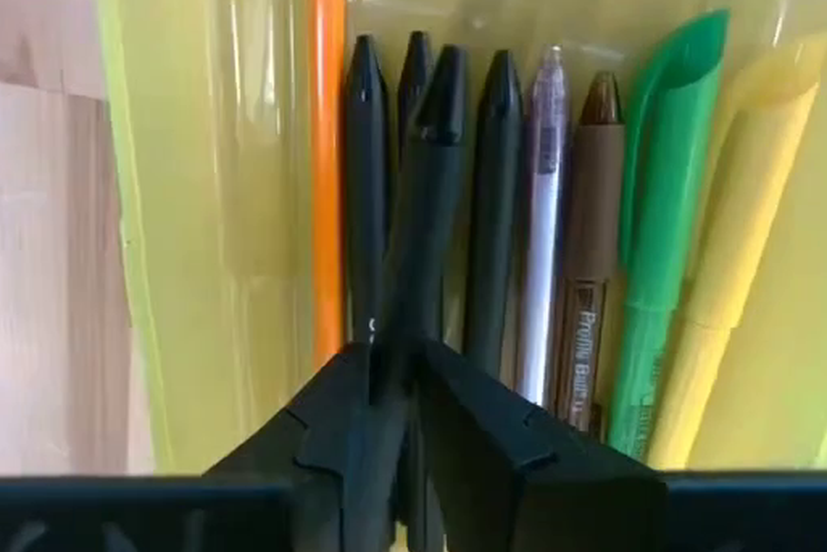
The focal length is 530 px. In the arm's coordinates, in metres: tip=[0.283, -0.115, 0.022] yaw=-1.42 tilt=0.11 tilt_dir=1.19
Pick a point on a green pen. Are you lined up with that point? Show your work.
Green pen: at (676, 86)
Spot straight below the gripper: (404, 368)
Gap right in the image ~ 0.055 m
Gap up in the image ~ 0.056 m
Image right, in the arm's axes = (cos(yaw), sin(yaw)) = (cos(-1.42), sin(-1.42)) = (0.150, -0.989)
Image up, in the arm's axes = (-sin(yaw), cos(yaw)) = (0.989, 0.150)
Move = gap right * image right + gap up * image up = 0.055 * (0.150, -0.989) + 0.056 * (0.989, 0.150) = (0.064, -0.046) m
New position = tip + move = (0.283, -0.115) + (0.064, -0.046) = (0.347, -0.161) m
Length of the move = sqrt(0.064**2 + (-0.046)**2) = 0.079 m
Lined up (within 0.02 m)? 0.079 >= 0.02, so no
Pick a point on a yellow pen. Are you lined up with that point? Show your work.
Yellow pen: at (769, 94)
Spot straight below the gripper: (404, 368)
Gap right in the image ~ 0.074 m
Gap up in the image ~ 0.055 m
Image right, in the arm's axes = (cos(yaw), sin(yaw)) = (cos(-1.42), sin(-1.42)) = (0.150, -0.989)
Image up, in the arm's axes = (-sin(yaw), cos(yaw)) = (0.989, 0.150)
Move = gap right * image right + gap up * image up = 0.074 * (0.150, -0.989) + 0.055 * (0.989, 0.150) = (0.065, -0.065) m
New position = tip + move = (0.283, -0.115) + (0.065, -0.065) = (0.348, -0.180) m
Length of the move = sqrt(0.065**2 + (-0.065)**2) = 0.092 m
Lined up (within 0.02 m)? 0.092 >= 0.02, so no
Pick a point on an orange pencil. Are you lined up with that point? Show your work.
Orange pencil: at (329, 87)
Spot straight below the gripper: (404, 368)
Gap right in the image ~ -0.019 m
Gap up in the image ~ 0.056 m
Image right, in the arm's axes = (cos(yaw), sin(yaw)) = (cos(-1.42), sin(-1.42)) = (0.150, -0.989)
Image up, in the arm's axes = (-sin(yaw), cos(yaw)) = (0.989, 0.150)
Move = gap right * image right + gap up * image up = -0.019 * (0.150, -0.989) + 0.056 * (0.989, 0.150) = (0.053, 0.027) m
New position = tip + move = (0.283, -0.115) + (0.053, 0.027) = (0.336, -0.088) m
Length of the move = sqrt(0.053**2 + 0.027**2) = 0.059 m
Lined up (within 0.02 m)? 0.059 >= 0.02, so no
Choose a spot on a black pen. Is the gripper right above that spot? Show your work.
Black pen: at (497, 154)
Spot straight below the gripper: (404, 368)
Gap right in the image ~ 0.020 m
Gap up in the image ~ 0.043 m
Image right, in the arm's axes = (cos(yaw), sin(yaw)) = (cos(-1.42), sin(-1.42)) = (0.150, -0.989)
Image up, in the arm's axes = (-sin(yaw), cos(yaw)) = (0.989, 0.150)
Move = gap right * image right + gap up * image up = 0.020 * (0.150, -0.989) + 0.043 * (0.989, 0.150) = (0.046, -0.013) m
New position = tip + move = (0.283, -0.115) + (0.046, -0.013) = (0.329, -0.128) m
Length of the move = sqrt(0.046**2 + (-0.013)**2) = 0.048 m
Lined up (within 0.02 m)? 0.048 >= 0.02, so no
